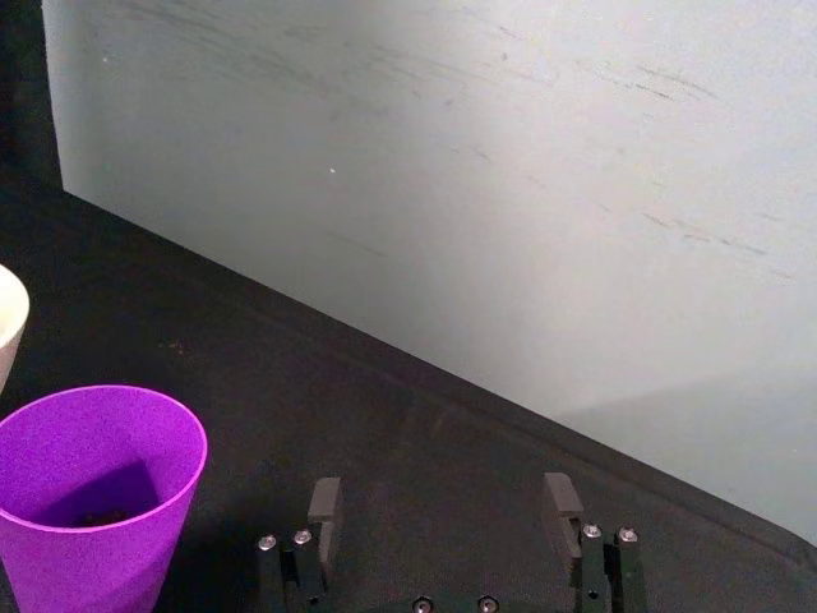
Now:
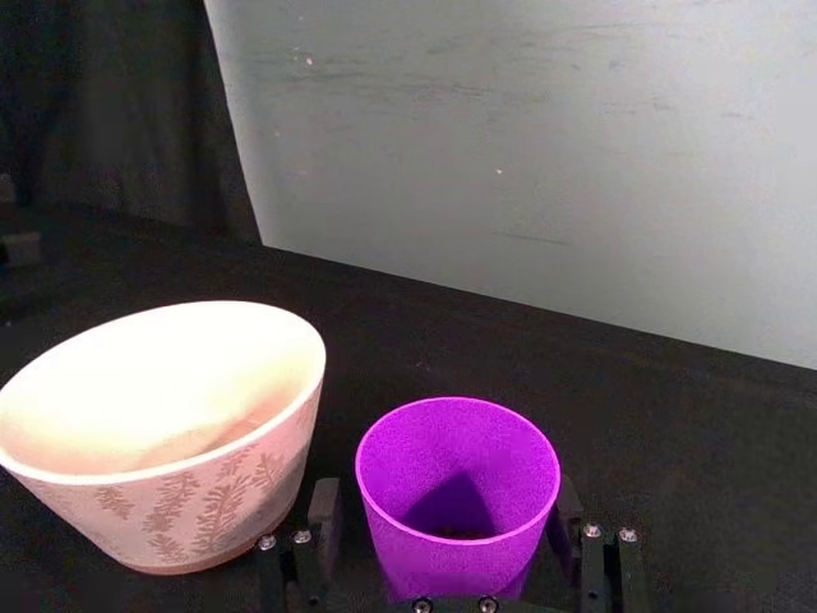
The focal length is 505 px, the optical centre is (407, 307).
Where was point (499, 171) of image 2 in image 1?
[332, 171]
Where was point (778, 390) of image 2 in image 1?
[488, 420]
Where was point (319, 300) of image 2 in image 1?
[87, 257]
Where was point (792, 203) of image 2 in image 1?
[560, 265]
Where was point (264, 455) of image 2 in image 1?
out of view
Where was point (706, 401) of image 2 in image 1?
[428, 422]
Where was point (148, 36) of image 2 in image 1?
out of view
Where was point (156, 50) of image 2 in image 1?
out of view
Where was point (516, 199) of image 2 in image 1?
[342, 202]
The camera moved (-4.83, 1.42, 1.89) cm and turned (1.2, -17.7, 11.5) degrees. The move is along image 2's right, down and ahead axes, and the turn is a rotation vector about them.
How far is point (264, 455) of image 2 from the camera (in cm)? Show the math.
Match in image 1: out of view, so can't triangulate
Depth: about 18.9 cm
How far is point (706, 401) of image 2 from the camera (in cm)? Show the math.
Match in image 1: (428, 422)
Lens distortion: small
Corrected for the turn = (428, 422) rotated by (-1.2, 17.7, -11.5) degrees = (617, 418)
Parallax in x = 617 - 706 = -89 px
Pixels from centre = 617 - 407 = 210 px
Depth = (focal length * move right - pixels from centre * move ahead) / parallax = (505 * (-4.83) - 210 * 1.89) / (-89) = (-2439.15 - 396.9) / (-89) = -2836.05 / (-89) = 31.9 cm
